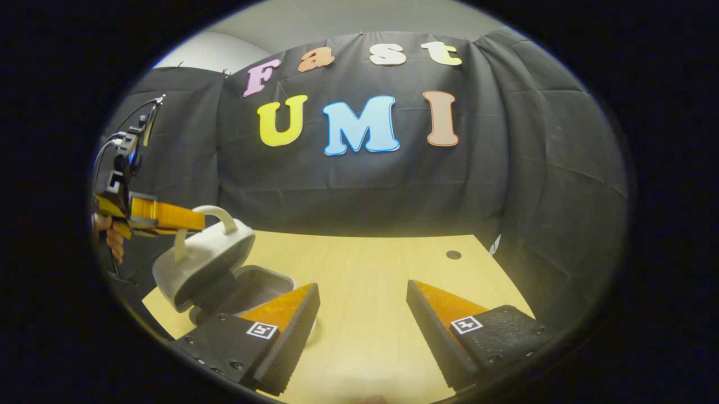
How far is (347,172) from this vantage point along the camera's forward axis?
2.632 ft

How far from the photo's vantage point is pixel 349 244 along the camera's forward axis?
66.4 cm

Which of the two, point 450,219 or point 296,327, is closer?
point 296,327

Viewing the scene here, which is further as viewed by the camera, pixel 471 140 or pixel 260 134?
pixel 260 134

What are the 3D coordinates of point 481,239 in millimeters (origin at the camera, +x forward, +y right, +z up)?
(771, 622, -191)

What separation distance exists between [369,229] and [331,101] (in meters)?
0.740

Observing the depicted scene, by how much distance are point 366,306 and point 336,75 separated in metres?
1.087

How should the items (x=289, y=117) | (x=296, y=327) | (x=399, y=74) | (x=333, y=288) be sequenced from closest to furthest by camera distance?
(x=296, y=327) < (x=333, y=288) < (x=399, y=74) < (x=289, y=117)

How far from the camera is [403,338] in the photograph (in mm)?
269

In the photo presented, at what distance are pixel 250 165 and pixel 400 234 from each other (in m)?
0.930

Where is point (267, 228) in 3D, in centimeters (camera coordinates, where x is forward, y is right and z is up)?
(95.2, -55.8, -14.6)

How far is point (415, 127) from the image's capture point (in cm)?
69.1

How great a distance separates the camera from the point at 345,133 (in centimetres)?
75.7

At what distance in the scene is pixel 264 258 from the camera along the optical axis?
0.563m

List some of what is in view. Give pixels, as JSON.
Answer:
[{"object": "suitcase", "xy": [208, 264]}]

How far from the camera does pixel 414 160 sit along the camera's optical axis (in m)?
0.739

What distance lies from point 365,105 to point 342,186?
1.479 feet

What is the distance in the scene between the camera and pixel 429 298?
10.6 cm
